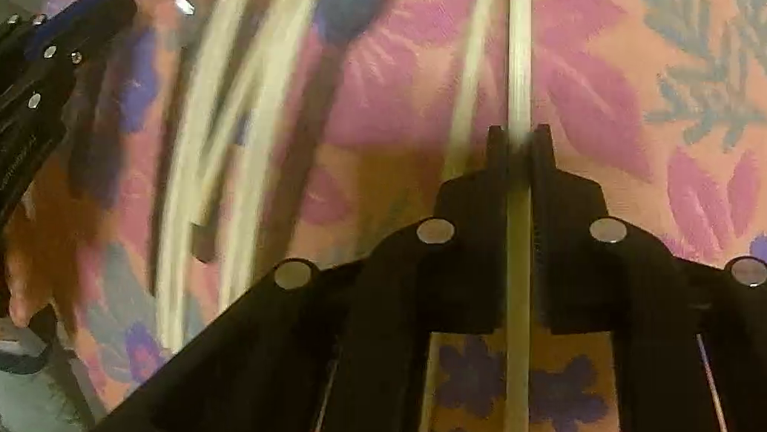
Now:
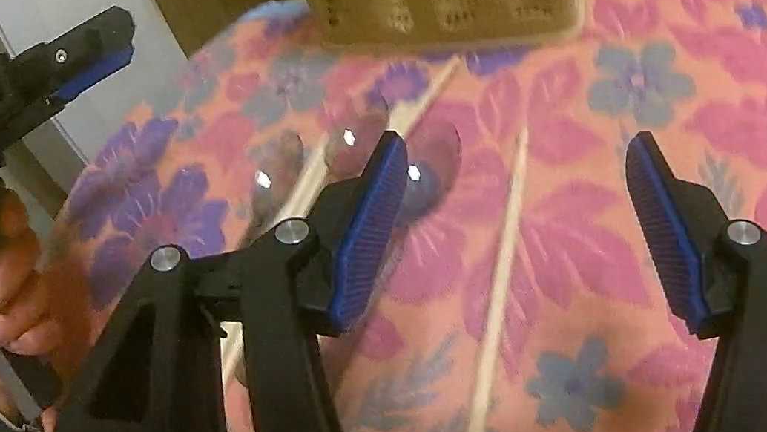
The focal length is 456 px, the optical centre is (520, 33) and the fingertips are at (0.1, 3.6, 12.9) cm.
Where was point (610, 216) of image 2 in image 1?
[610, 41]
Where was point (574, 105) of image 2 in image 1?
out of view
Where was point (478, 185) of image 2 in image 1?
out of view
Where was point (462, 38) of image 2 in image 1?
out of view
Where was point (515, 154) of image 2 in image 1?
out of view
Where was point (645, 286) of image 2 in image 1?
[646, 151]
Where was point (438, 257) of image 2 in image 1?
[384, 88]
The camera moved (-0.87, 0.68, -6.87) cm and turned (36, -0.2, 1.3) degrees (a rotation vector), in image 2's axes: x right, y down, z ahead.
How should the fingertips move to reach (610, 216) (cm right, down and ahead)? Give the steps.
Same point in image 1: (610, 41)
Lens distortion: too large to triangulate
Depth by eye ≈ 18.3 cm
Right of the camera ≈ 3.9 cm
Down from the camera ≈ 7.9 cm
From the fingertips = (right, down, depth) - fingertips = (3.9, 7.9, 18.3) - (0.1, 3.6, 12.9) = (3.8, 4.3, 5.4) cm
Would closing now pinch that exact spot? no
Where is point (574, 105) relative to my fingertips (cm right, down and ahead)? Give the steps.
Same point in image 1: out of view, so can't triangulate
Depth by eye ≈ 23.9 cm
Right of the camera = (x - centre x) · depth / focal length = (574 - 520) · 23.9 / 456 = 2.8 cm
Down from the camera = (y - centre y) · depth / focal length = (105 - 33) · 23.9 / 456 = 3.8 cm
From the fingertips = (right, down, depth) - fingertips = (2.8, 3.8, 23.9) - (0.1, 3.6, 12.9) = (2.7, 0.2, 11.0) cm
Would closing now pinch that exact spot? no
